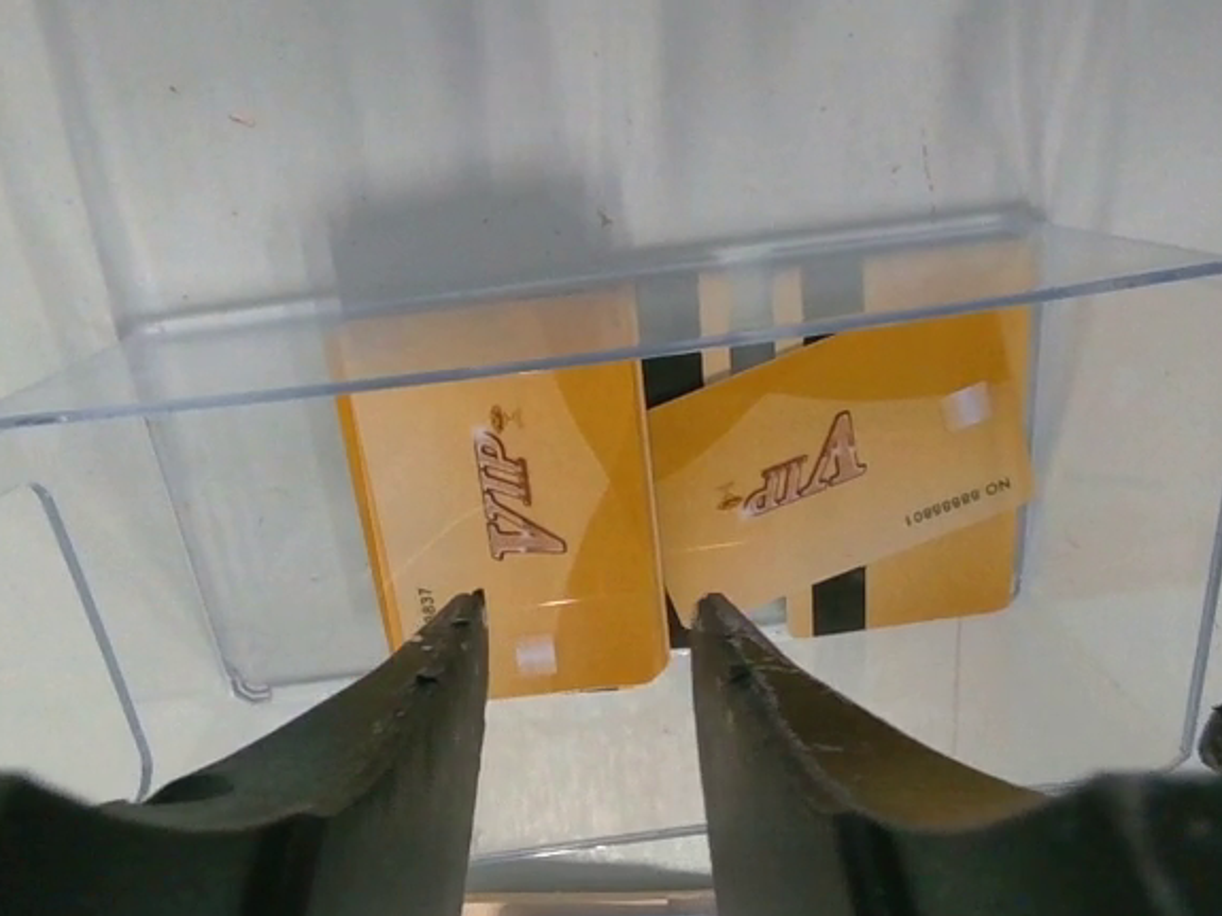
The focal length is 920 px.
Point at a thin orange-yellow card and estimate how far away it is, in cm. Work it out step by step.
Position in the image: (836, 458)
Edge pixels: (658, 522), (1018, 387)
Size in pixels = √((1018 - 658)² + (522 - 387)²) = 384 px
Actual size ≈ 8.3 cm
Depth = focal length · actual size / size in pixels = 920 · 8.3 / 384 = 19.9 cm
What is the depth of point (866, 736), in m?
0.09
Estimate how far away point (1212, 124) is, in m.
0.18
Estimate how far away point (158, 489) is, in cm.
20.1
